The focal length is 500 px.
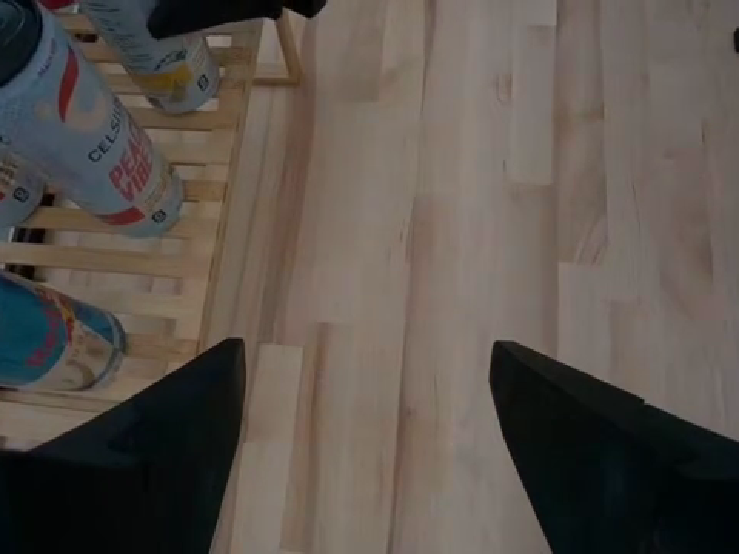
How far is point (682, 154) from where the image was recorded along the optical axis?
1.673 ft

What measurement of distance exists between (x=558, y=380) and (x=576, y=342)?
40.8 centimetres

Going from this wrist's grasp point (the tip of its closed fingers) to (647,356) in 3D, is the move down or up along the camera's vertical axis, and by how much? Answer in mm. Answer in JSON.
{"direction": "down", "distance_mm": 50}

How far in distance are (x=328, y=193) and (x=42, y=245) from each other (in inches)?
10.52

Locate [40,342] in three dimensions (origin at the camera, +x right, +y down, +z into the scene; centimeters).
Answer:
(-15.0, 3.0, 21.5)

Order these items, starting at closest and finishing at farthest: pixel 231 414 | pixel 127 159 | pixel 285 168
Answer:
1. pixel 231 414
2. pixel 127 159
3. pixel 285 168

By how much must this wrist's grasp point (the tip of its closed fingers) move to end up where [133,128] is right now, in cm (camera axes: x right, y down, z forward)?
(-12.4, -9.7, 13.9)

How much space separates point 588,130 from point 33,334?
20.14 inches

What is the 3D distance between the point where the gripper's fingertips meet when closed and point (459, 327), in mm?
365

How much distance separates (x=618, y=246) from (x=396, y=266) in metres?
0.209

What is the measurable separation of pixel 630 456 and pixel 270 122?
0.514 metres

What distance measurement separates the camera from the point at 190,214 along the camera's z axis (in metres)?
0.315

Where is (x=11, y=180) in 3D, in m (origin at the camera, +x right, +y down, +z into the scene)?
(-0.222, -0.060, 0.291)

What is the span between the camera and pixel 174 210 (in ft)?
1.003

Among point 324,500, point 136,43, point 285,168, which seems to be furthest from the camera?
point 285,168

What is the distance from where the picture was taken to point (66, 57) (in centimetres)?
19.0

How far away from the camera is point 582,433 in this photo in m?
0.078

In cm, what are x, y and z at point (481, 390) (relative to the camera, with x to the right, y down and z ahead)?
(9.8, 10.1, 45.0)

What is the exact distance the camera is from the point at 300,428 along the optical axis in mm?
440

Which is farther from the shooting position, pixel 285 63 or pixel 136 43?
pixel 285 63

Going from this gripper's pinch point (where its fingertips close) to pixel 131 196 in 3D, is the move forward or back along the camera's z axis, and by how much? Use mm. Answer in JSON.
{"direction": "forward", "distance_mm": 154}

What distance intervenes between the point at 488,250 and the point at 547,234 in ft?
0.190

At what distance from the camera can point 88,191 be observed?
0.244 m

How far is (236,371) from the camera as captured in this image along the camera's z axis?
0.089m

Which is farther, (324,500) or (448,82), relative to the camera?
(448,82)

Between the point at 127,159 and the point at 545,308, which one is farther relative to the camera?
the point at 545,308

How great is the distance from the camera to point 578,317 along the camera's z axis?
46.7 centimetres
